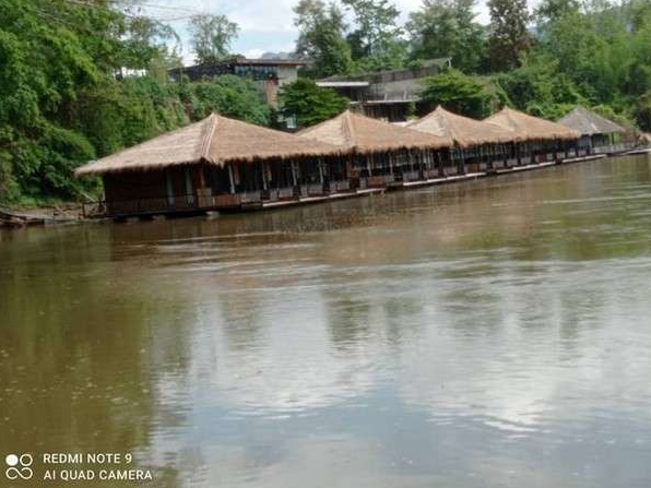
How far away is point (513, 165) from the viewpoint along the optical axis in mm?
50936

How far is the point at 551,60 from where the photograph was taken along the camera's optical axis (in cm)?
7792

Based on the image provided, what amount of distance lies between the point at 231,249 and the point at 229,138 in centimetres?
1197

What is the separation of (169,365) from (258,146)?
73.2 feet

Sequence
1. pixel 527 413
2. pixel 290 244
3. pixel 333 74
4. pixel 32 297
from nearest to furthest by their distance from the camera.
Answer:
1. pixel 527 413
2. pixel 32 297
3. pixel 290 244
4. pixel 333 74

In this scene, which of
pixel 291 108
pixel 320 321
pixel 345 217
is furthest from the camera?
pixel 291 108

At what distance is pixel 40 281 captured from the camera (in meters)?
16.6

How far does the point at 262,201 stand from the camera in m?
30.9

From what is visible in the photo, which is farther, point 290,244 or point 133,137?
point 133,137

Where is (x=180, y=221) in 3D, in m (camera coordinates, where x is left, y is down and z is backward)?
(4.45, -0.71, -29.07)

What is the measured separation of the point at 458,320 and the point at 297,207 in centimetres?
2149

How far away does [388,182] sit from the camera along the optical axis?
39409mm

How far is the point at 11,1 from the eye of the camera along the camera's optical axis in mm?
28834

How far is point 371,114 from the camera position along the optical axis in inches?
2569

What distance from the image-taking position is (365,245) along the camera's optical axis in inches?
724

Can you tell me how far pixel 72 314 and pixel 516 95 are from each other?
213ft

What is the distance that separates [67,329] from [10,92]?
2058 centimetres

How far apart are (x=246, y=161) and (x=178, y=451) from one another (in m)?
24.2

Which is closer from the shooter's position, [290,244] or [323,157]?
[290,244]

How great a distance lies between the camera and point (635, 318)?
9743 millimetres

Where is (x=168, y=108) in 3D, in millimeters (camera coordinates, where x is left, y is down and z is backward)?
(7309, -6316, -44039)

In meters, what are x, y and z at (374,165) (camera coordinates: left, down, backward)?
(-2.13, -3.45, -41.38)

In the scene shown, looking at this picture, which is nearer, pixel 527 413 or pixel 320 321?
pixel 527 413
